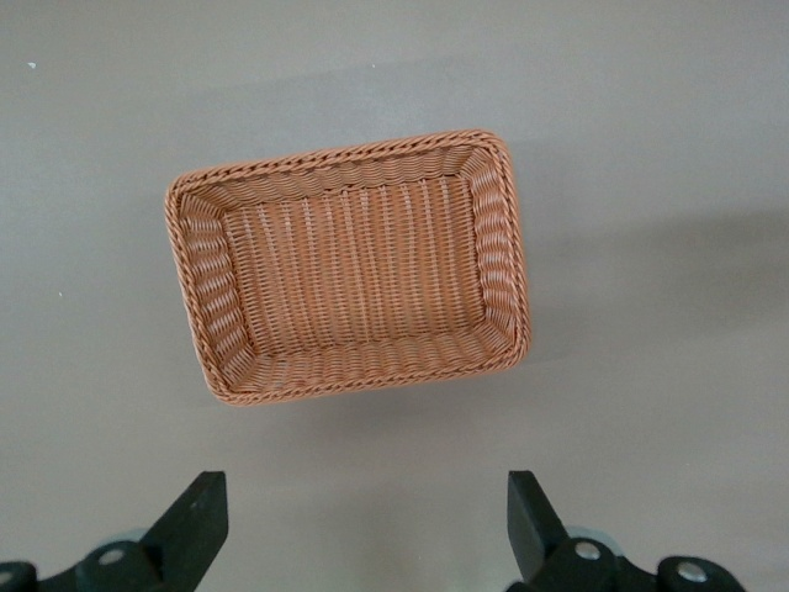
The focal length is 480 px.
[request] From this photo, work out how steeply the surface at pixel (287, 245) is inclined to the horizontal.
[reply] roughly 0 degrees
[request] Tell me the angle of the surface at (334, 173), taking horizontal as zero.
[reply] roughly 64 degrees
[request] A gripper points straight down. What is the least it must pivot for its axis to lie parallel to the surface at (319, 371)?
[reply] roughly 24 degrees
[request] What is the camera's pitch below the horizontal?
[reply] roughly 80 degrees
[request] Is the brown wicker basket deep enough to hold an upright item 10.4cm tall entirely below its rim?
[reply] no
